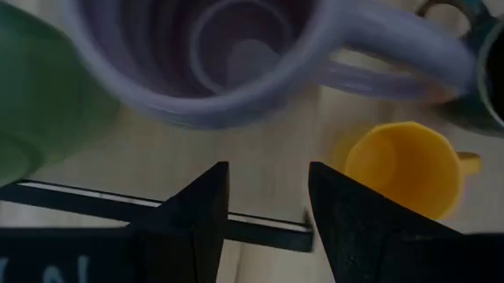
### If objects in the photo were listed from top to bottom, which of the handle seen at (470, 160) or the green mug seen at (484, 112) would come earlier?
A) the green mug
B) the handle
A

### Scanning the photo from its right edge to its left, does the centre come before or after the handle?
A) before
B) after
B

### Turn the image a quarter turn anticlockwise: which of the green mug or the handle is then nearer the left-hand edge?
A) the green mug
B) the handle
A

